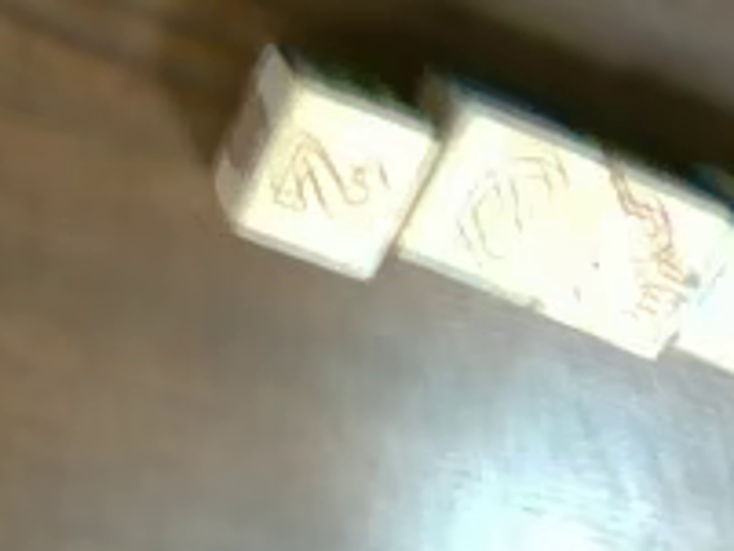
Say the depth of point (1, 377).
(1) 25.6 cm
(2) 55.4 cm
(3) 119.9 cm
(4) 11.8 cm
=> 1
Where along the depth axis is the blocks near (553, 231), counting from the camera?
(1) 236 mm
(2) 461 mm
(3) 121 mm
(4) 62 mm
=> 1
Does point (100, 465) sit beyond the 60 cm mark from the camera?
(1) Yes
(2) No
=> 2
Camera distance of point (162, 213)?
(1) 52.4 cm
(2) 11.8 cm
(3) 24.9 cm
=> 3
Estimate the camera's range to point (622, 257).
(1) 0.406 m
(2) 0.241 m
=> 2
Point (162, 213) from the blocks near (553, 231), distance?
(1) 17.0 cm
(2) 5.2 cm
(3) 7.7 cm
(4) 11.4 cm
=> 3
